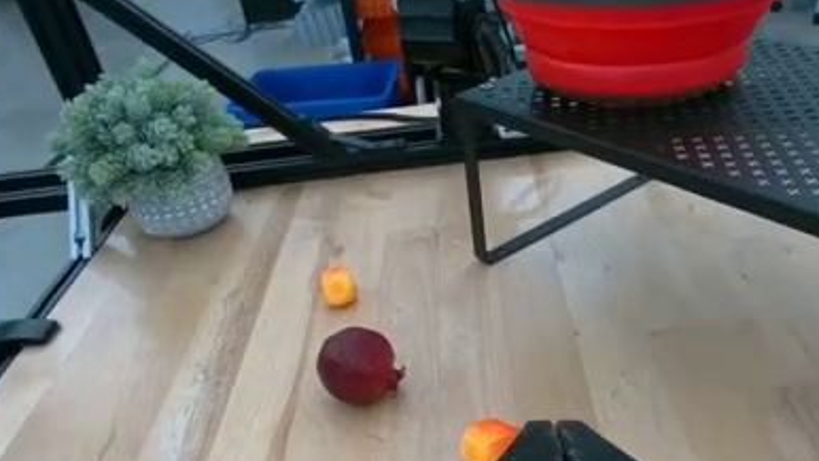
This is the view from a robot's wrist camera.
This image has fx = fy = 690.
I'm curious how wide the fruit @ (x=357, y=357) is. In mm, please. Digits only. 48
